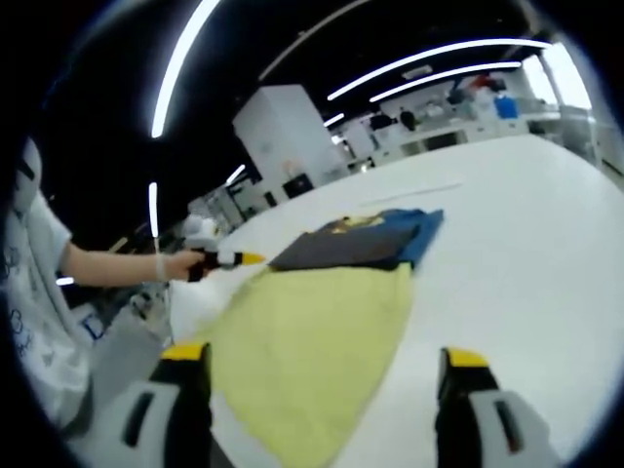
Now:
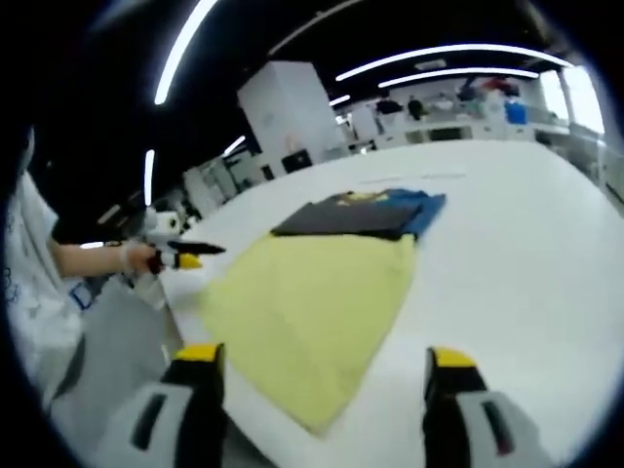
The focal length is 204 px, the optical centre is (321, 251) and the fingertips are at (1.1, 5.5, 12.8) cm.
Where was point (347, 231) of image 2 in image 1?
[342, 263]
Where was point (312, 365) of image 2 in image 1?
[303, 412]
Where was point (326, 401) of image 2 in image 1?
[319, 448]
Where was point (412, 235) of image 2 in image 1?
[409, 263]
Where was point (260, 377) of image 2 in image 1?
[254, 423]
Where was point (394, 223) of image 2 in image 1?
[390, 250]
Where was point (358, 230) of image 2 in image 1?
[353, 261]
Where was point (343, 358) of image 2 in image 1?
[337, 405]
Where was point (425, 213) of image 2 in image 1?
[422, 233]
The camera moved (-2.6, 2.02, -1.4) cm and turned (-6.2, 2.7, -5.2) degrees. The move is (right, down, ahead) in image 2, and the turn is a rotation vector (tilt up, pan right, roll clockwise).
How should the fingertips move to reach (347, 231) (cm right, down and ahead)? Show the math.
Same point in image 1: (342, 263)
Lens distortion: small
Corrected for the turn = (342, 263) rotated by (6.2, -2.7, 5.2) degrees = (332, 242)
Shift in x = 332 - 347 = -15 px
Pixels from centre = 332 - 321 = 11 px
Depth = (focal length × move right - pixels from centre × move ahead) / shift = (204 × (-2.6) - 11 × (-1.4)) / (-15) = (-530.4 - (-15.4)) / (-15) = -515 / (-15) = 34.3 cm
Right of the camera = (x - centre x) × depth / focal length = (347 - 321) × 34.3 / 204 = 4.4 cm
Down from the camera = (y - centre y) × depth / focal length = (231 - 251) × 34.3 / 204 = -3.4 cm
Offset = (right, down, depth) - fingertips = (4.4, -3.4, 34.3) - (1.1, 5.5, 12.8) = (3.3, -8.9, 21.5) cm
Between the fingers? no
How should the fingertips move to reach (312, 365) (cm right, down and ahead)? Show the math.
Same point in image 1: (303, 412)
Lens distortion: too large to triangulate
Depth ≈ 16.3 cm
Right of the camera ≈ -0.8 cm
Down from the camera ≈ 10.2 cm
Offset = (right, down, depth) - fingertips = (-0.8, 10.2, 16.3) - (1.1, 5.5, 12.8) = (-1.9, 4.7, 3.5) cm
Between the fingers? no
